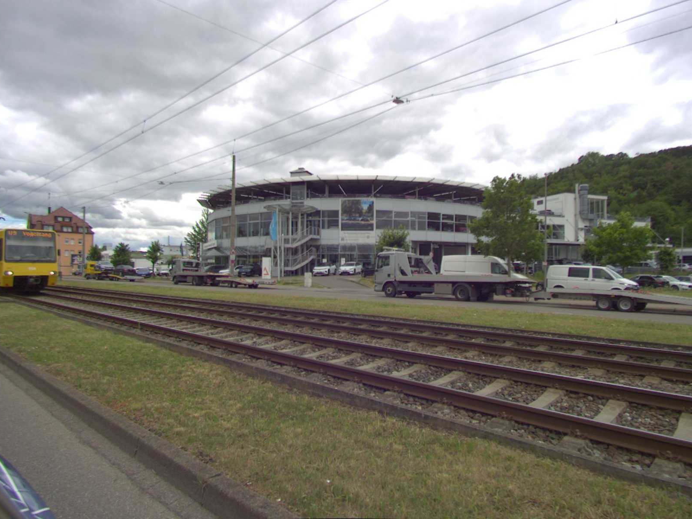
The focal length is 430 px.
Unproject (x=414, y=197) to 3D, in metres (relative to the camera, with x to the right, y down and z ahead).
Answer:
(9.01, -7.88, 56.75)

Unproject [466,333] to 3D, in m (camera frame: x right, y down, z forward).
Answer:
(2.67, 1.58, 9.50)

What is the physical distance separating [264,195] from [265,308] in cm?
5148

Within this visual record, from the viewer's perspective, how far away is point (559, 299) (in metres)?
18.1

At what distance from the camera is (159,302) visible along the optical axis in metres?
20.4

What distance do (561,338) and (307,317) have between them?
7.15 m

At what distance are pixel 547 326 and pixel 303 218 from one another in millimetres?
47859

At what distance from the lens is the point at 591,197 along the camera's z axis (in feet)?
241

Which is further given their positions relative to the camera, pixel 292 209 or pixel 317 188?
pixel 317 188

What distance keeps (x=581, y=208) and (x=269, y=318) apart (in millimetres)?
73643

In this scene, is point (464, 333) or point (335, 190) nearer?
point (464, 333)

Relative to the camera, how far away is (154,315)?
13617 mm

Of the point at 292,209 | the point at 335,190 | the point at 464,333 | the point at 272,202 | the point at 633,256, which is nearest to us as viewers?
the point at 464,333

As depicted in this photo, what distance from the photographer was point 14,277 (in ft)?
76.7

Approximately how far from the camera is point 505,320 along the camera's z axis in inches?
418

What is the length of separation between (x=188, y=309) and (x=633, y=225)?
126ft

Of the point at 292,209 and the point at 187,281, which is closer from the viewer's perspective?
the point at 187,281

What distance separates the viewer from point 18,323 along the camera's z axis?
1118cm

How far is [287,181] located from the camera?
182ft

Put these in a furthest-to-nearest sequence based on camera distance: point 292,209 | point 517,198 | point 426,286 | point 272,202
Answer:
point 272,202 → point 292,209 → point 517,198 → point 426,286

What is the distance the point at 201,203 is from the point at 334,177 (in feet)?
99.4

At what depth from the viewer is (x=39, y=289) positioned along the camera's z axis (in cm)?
2583

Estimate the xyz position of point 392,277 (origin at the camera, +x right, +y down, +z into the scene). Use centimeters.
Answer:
(256, 93, 2370)
